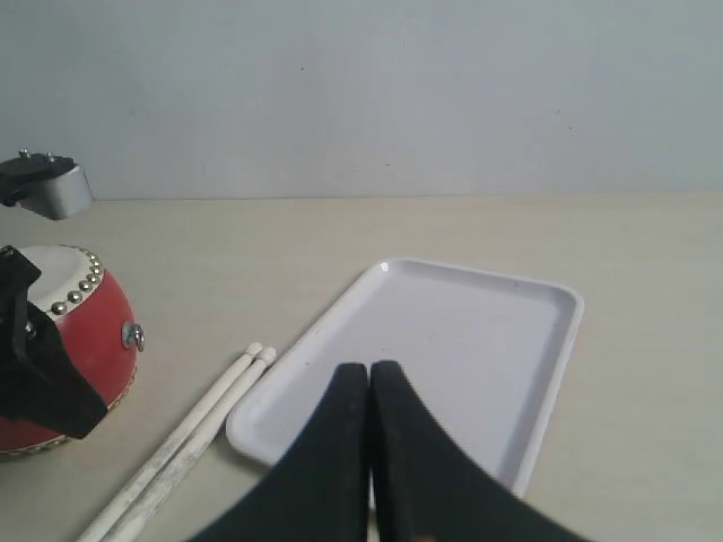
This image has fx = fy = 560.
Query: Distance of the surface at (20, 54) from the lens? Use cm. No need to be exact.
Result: 65 centimetres
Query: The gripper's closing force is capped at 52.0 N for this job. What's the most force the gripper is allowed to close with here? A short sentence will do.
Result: The gripper's closing force is capped at 52.0 N.
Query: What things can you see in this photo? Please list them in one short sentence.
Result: I can see a red drum, two pale sticks, an empty white tray and some black gripper parts on a light tabletop.
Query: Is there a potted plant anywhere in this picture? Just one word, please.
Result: No
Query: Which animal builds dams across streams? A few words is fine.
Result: The beaver
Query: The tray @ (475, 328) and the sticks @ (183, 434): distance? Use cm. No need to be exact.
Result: 23 centimetres
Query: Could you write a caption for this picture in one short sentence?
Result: A red drum and a pair of sticks lie beside an empty white tray on a pale table.
